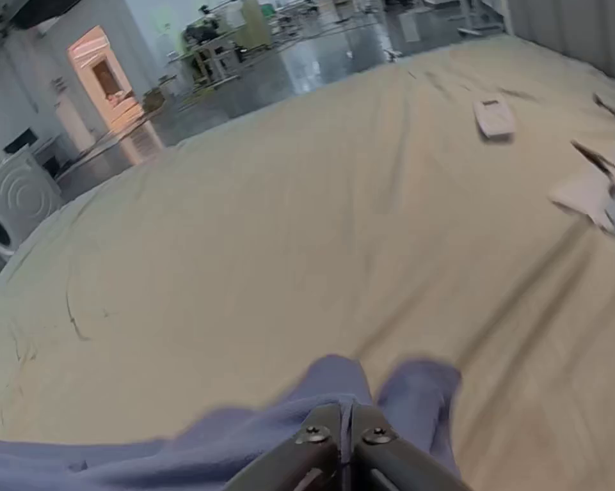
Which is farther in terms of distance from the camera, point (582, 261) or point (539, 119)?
point (539, 119)

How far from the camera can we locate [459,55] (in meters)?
0.801

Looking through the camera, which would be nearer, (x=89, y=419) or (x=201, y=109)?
(x=89, y=419)

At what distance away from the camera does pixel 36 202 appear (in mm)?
2458

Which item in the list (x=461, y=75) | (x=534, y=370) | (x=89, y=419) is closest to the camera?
(x=534, y=370)

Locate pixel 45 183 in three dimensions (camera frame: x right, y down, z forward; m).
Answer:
(-2.227, -0.531, 2.563)

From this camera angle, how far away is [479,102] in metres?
0.543

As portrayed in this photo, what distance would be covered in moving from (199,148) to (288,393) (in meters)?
0.860

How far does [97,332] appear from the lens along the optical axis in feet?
1.554

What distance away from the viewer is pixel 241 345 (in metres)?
0.347

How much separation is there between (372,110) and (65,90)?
27.747ft

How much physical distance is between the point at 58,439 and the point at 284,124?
2.466 feet

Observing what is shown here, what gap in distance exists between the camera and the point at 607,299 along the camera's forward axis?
0.720 feet

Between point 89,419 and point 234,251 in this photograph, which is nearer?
point 89,419

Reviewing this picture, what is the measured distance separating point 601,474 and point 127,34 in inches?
318.97

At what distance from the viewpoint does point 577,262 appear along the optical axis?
25.6 centimetres

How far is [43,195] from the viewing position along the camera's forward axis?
2522 mm

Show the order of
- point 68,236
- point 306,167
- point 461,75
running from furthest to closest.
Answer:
point 68,236 > point 461,75 > point 306,167

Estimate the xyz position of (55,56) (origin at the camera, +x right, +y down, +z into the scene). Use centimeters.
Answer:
(-552.1, -403.8, 599.3)

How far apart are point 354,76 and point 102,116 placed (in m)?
7.703

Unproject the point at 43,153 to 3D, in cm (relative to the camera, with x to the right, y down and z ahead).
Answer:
(-576.7, -199.1, 646.8)

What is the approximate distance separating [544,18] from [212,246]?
2.776ft

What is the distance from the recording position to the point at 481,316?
265mm
